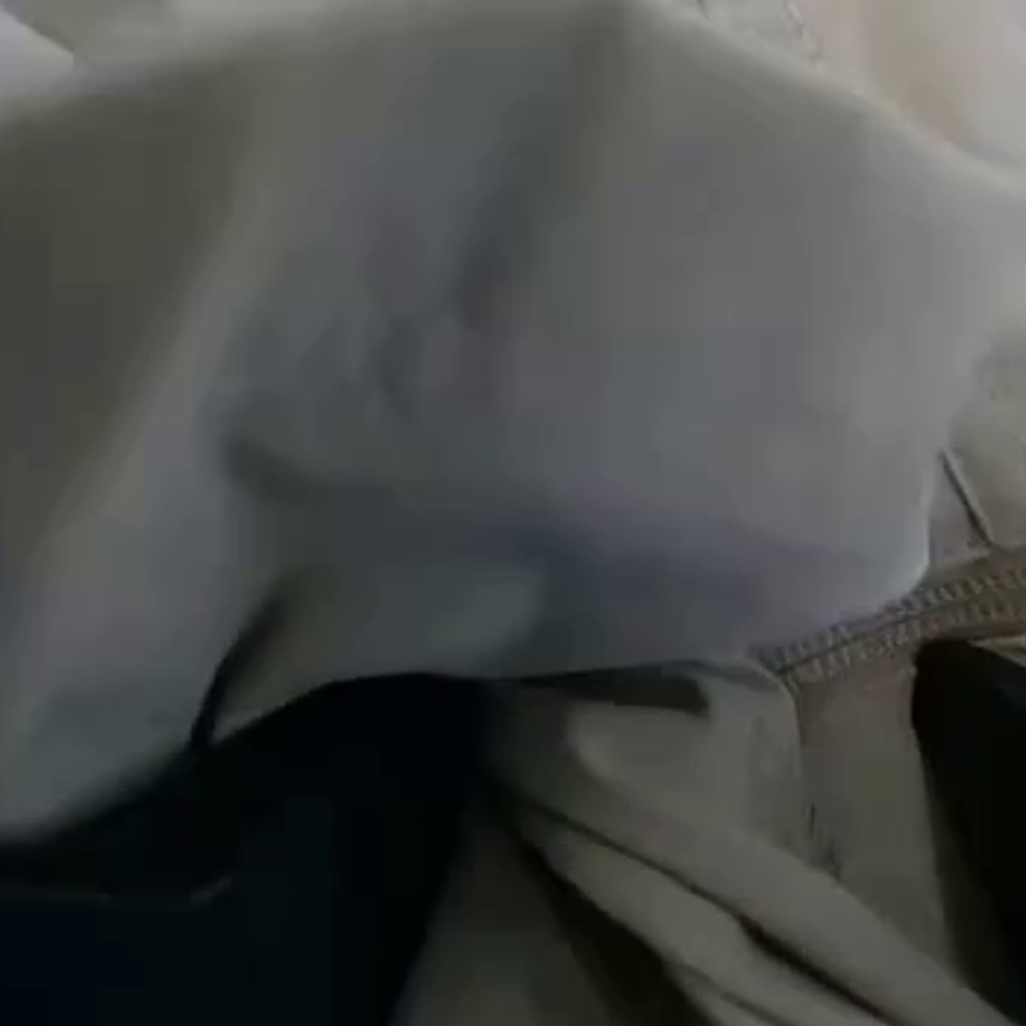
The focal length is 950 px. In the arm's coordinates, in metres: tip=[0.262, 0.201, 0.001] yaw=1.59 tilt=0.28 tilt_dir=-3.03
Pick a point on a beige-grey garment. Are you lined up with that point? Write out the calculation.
Beige-grey garment: pixel (645, 733)
Where the gripper would land: (707, 694)
Gap right in the picture ≈ -0.007 m
Gap up in the picture ≈ 0.000 m
Picture right, in the arm's axes = (cos(yaw), sin(yaw)) = (cos(1.59), sin(1.59)) = (-0.019, 1.000)
Picture up, in the arm's axes = (-sin(yaw), cos(yaw)) = (-1.000, -0.019)
Move = gap right · picture right + gap up · picture up = -0.007 · (-0.019, 1.000) + 0.000 · (-1.000, -0.019) = (0.000, -0.007) m
New position = tip + move = (0.262, 0.201) + (0.000, -0.007) = (0.262, 0.194) m
Length of the move = √(0.000² + (-0.007)²) = 0.007 m
Lined up (within 0.02 m)? 0.007 < 0.02, so yes
